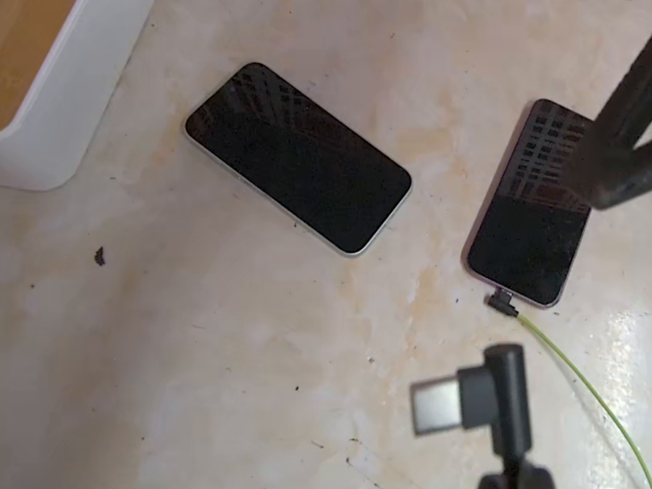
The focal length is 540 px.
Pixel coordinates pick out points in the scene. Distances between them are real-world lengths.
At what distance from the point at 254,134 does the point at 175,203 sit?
64 mm

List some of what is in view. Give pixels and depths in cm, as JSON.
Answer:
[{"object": "black plug", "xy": [502, 301], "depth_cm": 35.2}]

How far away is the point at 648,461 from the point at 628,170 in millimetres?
289

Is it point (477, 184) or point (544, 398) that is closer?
point (544, 398)

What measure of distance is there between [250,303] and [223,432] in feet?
0.229

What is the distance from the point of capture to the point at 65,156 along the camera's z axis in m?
0.406

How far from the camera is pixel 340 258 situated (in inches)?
15.01

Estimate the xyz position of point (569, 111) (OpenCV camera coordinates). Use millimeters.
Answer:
(186, -96, 387)

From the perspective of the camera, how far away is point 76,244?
404 mm

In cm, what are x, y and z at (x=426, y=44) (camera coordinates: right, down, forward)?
(8.0, -15.0, 42.7)

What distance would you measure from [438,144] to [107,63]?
0.735 ft

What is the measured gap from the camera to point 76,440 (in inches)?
14.48

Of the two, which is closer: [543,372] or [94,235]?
[543,372]

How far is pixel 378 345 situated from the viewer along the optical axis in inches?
14.22

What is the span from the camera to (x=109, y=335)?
15.12 inches

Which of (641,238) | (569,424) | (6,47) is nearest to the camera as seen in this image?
(569,424)

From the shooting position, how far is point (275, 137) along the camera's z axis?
406mm

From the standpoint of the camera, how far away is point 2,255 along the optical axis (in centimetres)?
40.7
